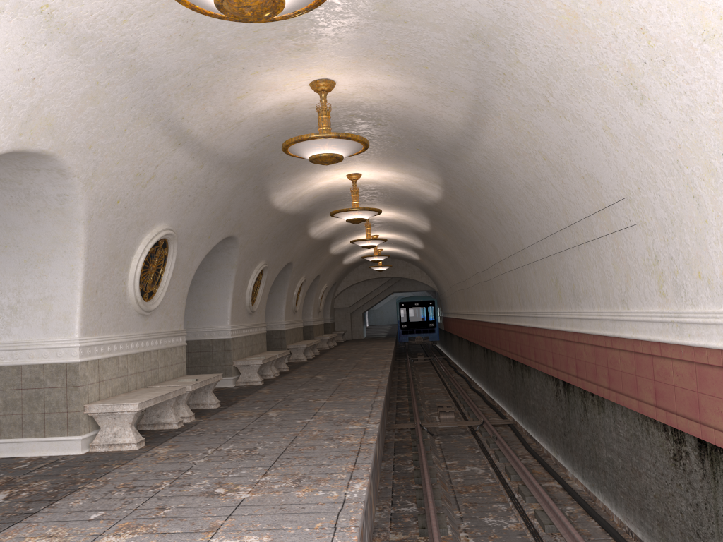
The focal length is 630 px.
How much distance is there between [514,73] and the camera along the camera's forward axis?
18.0 ft

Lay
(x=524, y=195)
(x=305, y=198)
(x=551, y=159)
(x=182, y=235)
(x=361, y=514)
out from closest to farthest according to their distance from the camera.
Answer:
(x=361, y=514) < (x=551, y=159) < (x=524, y=195) < (x=182, y=235) < (x=305, y=198)

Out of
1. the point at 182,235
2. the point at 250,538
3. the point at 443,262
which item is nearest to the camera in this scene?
the point at 250,538

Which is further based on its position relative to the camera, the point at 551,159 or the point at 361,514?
the point at 551,159

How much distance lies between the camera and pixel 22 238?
21.5 feet

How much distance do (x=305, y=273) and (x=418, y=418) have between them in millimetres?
8893

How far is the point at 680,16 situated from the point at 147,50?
4.08m

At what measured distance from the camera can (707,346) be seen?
431cm

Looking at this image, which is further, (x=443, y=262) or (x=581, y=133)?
(x=443, y=262)

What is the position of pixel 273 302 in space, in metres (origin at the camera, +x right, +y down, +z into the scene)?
(-2.63, 0.94, 18.72)

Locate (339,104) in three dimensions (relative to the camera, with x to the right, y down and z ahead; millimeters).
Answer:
(-275, -2131, 7989)

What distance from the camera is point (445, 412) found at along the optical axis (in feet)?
43.9

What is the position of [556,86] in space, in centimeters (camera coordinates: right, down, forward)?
(159, -151, 513)

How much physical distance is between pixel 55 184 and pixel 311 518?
4.08m

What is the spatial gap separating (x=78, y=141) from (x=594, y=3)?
4.40 metres

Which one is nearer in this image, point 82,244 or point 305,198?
point 82,244

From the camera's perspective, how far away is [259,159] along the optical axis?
9.29m

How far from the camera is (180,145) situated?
725 cm

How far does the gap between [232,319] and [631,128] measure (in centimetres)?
975

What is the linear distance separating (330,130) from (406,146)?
2695 mm

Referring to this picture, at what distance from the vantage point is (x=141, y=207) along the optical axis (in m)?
7.49

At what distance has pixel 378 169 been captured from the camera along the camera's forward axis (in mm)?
11562

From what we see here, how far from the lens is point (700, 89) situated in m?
3.60
